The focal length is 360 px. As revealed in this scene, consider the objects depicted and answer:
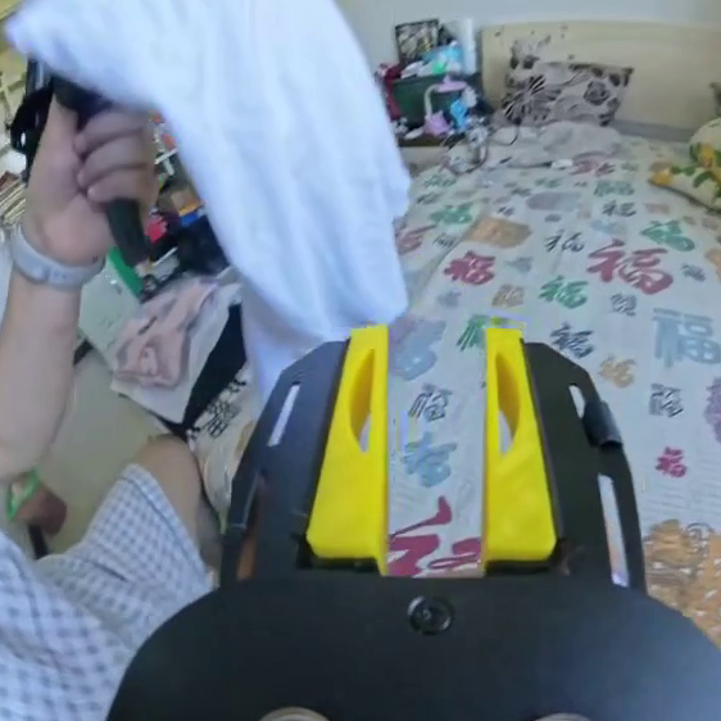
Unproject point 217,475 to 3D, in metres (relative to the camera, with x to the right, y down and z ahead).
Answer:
(-0.311, 0.243, 0.734)

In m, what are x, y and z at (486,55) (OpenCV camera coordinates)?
(0.727, -1.978, 1.717)

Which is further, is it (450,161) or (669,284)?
(450,161)

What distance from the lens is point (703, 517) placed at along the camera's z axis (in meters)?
0.341

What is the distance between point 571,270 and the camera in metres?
0.796

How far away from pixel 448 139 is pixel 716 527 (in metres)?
2.190

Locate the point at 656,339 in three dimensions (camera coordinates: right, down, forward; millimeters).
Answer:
(600, -37, 572)

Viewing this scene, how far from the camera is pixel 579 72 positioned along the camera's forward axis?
1.305m

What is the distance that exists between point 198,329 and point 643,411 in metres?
0.928

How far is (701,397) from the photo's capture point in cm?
45.8

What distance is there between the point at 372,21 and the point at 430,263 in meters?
2.544

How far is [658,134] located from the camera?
1288mm

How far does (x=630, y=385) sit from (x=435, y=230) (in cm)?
81.5

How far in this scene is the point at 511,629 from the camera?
41mm

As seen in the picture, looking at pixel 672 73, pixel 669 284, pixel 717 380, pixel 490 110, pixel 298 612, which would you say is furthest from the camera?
pixel 490 110

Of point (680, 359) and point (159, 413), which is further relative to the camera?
point (159, 413)

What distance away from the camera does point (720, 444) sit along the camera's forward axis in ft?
1.286

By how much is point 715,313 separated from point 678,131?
64.36 inches

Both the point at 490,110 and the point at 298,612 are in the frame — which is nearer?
the point at 298,612

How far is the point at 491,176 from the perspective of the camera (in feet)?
4.533

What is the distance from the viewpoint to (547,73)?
1402mm

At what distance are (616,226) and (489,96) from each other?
1620 millimetres

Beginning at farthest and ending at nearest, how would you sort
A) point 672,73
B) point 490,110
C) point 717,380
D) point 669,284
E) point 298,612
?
point 490,110 → point 672,73 → point 669,284 → point 717,380 → point 298,612
